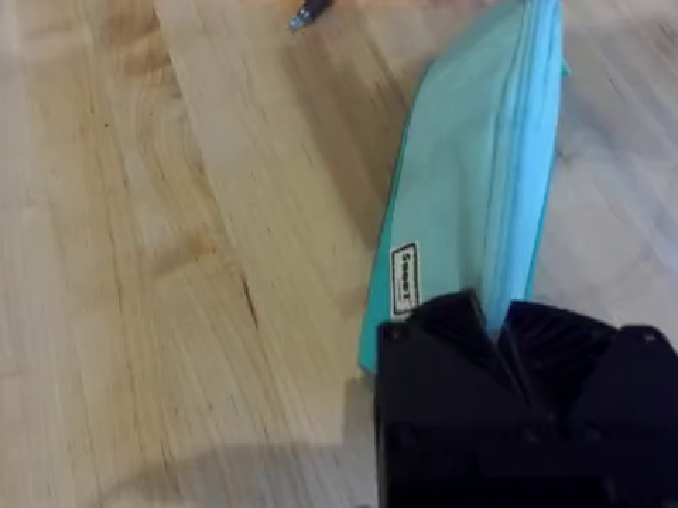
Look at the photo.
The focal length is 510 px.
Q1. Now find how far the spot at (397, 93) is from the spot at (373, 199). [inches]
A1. 3.3in

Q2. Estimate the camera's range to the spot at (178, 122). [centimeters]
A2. 34.1cm

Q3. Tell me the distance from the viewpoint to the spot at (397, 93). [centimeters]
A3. 34.4cm

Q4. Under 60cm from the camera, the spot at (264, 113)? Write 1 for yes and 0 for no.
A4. 1

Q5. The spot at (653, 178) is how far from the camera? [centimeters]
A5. 30.9cm

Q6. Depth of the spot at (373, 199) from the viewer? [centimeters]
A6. 31.1cm

